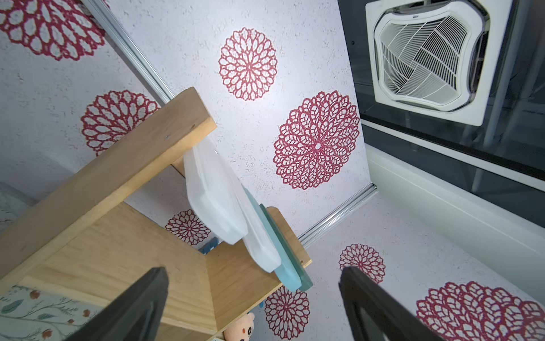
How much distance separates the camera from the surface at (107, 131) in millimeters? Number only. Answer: 487
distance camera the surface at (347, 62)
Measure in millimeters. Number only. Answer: 594
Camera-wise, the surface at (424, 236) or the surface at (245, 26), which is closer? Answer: surface at (245, 26)
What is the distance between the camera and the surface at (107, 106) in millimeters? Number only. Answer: 466
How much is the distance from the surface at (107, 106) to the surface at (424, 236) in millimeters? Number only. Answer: 1127
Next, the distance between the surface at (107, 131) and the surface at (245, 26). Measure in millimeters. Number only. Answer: 426
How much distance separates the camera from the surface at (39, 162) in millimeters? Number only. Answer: 455
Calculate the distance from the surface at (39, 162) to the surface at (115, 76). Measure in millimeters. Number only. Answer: 269
